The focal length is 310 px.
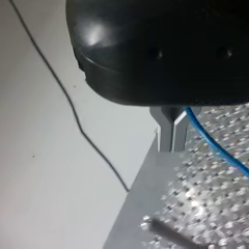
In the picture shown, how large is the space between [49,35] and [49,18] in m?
0.14

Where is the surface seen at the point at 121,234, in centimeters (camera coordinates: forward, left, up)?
(39.1, 0.3, -13.7)

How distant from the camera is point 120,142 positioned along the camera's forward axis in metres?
1.30

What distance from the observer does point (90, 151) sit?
1.34 meters

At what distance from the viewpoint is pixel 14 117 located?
164.7cm

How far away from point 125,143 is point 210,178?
918mm

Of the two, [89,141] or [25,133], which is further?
[25,133]

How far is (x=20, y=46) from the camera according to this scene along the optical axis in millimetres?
1912

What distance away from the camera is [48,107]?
1.58 metres

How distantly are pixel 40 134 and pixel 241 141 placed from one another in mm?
1254

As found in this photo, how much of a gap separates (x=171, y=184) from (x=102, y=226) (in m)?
0.85

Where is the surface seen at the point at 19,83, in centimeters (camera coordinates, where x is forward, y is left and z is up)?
(175.6, 56.5, 22.0)

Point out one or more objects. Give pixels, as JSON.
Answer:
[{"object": "cable", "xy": [245, 173]}]

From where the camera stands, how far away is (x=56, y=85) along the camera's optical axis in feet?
5.34

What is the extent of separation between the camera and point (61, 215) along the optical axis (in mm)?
1266

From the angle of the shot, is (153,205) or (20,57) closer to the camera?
(153,205)

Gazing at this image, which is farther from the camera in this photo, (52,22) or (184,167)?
(52,22)

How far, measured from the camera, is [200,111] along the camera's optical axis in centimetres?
42.1
